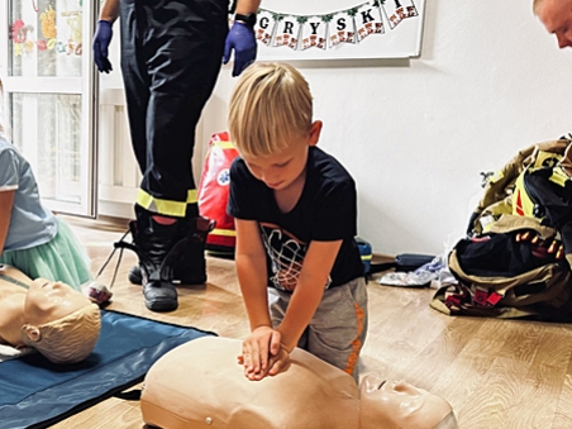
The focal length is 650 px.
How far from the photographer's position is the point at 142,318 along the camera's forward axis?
165cm

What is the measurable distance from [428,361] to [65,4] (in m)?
2.76

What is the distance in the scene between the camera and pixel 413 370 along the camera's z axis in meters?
1.46

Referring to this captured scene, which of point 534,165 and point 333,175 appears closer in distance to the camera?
point 333,175

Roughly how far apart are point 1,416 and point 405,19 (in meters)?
2.15

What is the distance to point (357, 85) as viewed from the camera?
2753mm

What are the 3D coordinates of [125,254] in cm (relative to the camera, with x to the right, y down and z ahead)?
(-64, 16, 255)

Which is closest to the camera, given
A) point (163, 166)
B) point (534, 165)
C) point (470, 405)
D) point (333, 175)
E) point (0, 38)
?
point (333, 175)

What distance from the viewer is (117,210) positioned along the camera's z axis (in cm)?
330

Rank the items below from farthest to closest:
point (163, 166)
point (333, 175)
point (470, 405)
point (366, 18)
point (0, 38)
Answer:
point (0, 38) > point (366, 18) > point (163, 166) > point (470, 405) > point (333, 175)

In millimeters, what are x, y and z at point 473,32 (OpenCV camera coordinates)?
(704, -689, 2540)

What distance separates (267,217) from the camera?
115cm

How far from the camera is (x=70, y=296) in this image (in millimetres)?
1263

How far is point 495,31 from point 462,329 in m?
1.24

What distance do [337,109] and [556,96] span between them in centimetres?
83

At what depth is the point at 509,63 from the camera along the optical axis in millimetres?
2501

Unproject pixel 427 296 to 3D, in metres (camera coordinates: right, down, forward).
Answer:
(0.47, 0.28, 2.23)

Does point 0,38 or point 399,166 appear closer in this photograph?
point 399,166

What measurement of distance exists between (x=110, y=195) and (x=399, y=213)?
149 centimetres

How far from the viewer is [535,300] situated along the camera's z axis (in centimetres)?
198

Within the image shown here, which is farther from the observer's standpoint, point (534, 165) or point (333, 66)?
point (333, 66)

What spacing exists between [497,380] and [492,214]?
97cm

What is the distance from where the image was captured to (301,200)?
1109mm
